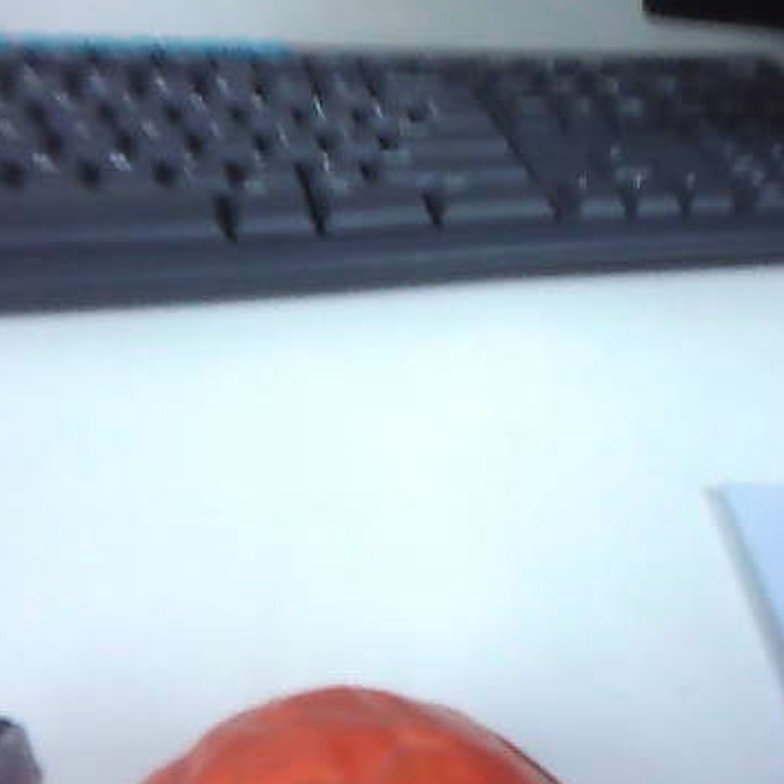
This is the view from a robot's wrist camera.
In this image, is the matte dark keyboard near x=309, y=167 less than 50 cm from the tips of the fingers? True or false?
true
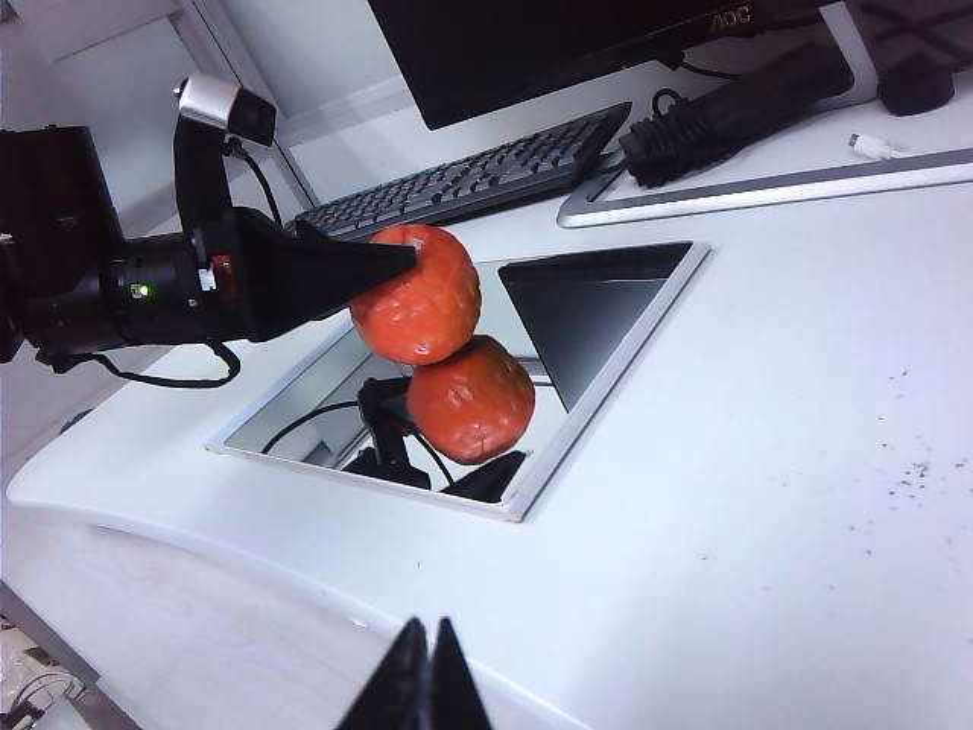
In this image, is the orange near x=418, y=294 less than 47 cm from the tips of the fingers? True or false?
true
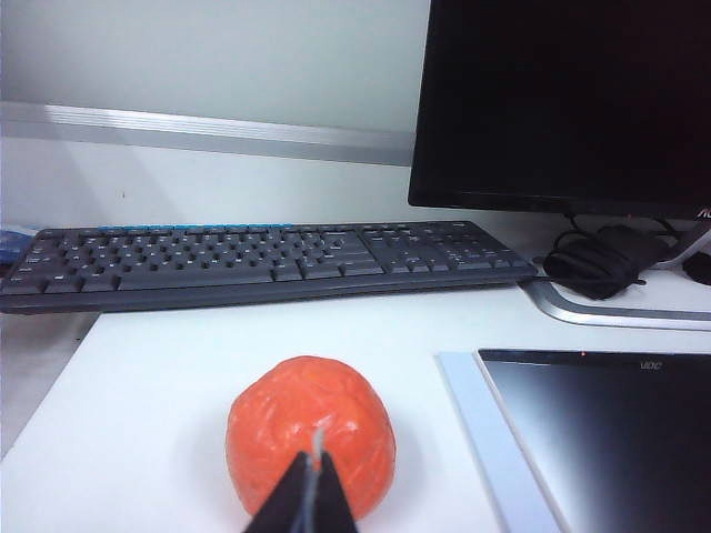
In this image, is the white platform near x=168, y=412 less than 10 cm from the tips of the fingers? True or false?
false
